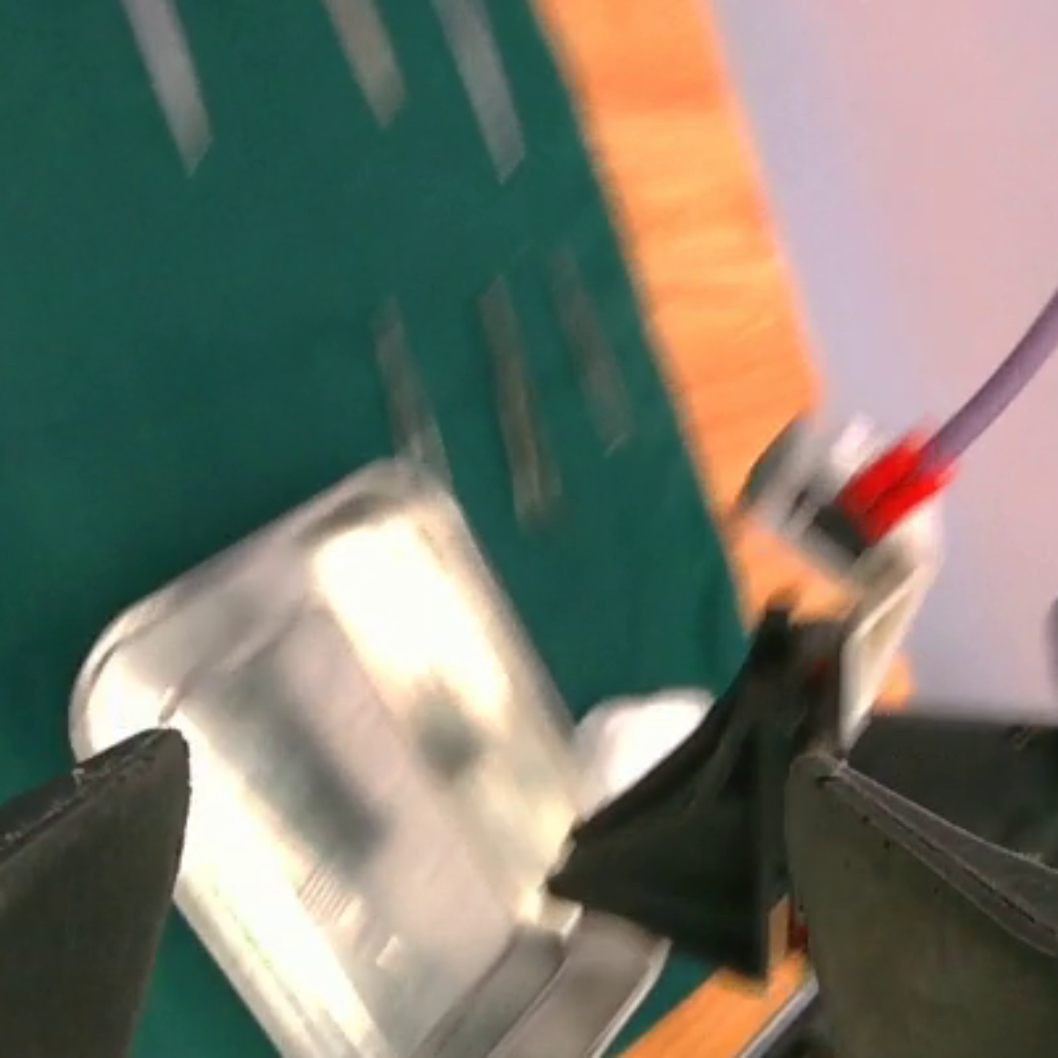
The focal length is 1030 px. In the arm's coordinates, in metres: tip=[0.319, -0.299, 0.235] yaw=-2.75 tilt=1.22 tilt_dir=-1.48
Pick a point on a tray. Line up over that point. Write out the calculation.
Tray: at (346, 669)
Where the gripper would land: (34, 821)
Error right in the image ~ 0.110 m
Error up in the image ~ 0.066 m
Image right, in the arm's axes = (cos(yaw), sin(yaw)) = (cos(-2.75), sin(-2.75)) = (-0.924, -0.382)
Image up, in the arm's axes = (-sin(yaw), cos(yaw)) = (0.382, -0.924)
Move = error right * image right + error up * image up = 0.110 * (-0.924, -0.382) + 0.066 * (0.382, -0.924) = (-0.076, -0.103) m
Target = tip + move = (0.319, -0.299) + (-0.076, -0.103) = (0.243, -0.402) m
Distance to move = sqrt((-0.076)**2 + (-0.103)**2) = 0.128 m
Lined up before the move (within 0.02 m)? 0.128 >= 0.02, so no
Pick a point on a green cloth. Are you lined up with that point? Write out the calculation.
Green cloth: at (17, 361)
Where the gripper would land: (34, 821)
Error right in the image ~ -0.025 m
Error up in the image ~ 0.148 m
Image right, in the arm's axes = (cos(yaw), sin(yaw)) = (cos(-2.75), sin(-2.75)) = (-0.924, -0.382)
Image up, in the arm's axes = (-sin(yaw), cos(yaw)) = (0.382, -0.924)
Move = error right * image right + error up * image up = -0.025 * (-0.924, -0.382) + 0.148 * (0.382, -0.924) = (0.080, -0.127) m
Target = tip + move = (0.319, -0.299) + (0.080, -0.127) = (0.399, -0.426) m
Distance to move = sqrt(0.080**2 + (-0.127)**2) = 0.150 m
Lined up (within 0.02 m)? 0.150 >= 0.02, so no
